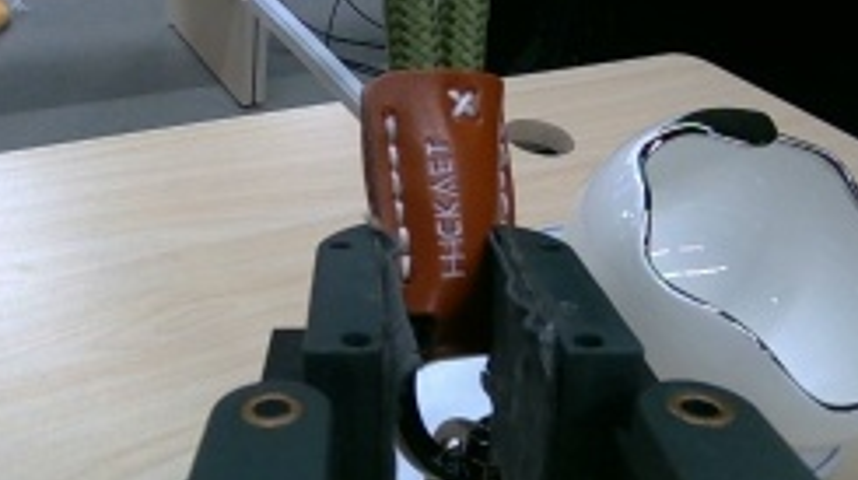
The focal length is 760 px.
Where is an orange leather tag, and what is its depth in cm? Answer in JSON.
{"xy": [436, 169], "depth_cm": 10.8}
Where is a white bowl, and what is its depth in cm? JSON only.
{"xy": [772, 289], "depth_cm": 33.6}
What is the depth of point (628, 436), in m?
0.071
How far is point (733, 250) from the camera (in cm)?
33.5
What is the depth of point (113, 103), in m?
1.778
